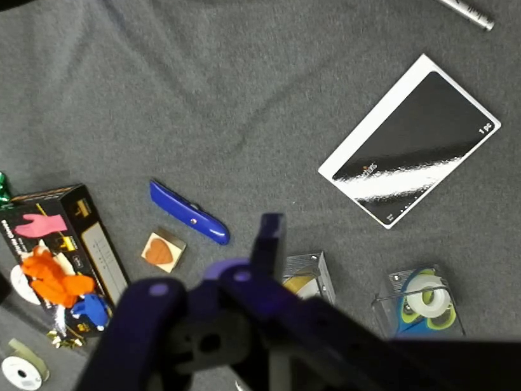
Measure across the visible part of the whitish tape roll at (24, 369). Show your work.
Real span ≈ 8.1 cm
Edge pixels: (9, 357), (41, 384)
Span in pixels = √((41 - 9)² + (384 - 357)²) = 42 px
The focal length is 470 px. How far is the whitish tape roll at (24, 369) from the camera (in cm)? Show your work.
Distance from the camera = focal length × real span / span in pixels = 470 × 8.1 / 42 = 90.6 cm
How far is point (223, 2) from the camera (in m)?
0.557
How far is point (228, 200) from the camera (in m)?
0.667
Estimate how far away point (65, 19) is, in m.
0.608
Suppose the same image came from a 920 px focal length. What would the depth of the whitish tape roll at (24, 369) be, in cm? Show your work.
Distance from the camera = focal length × real span / span in pixels = 920 × 8.1 / 42 = 177.4 cm
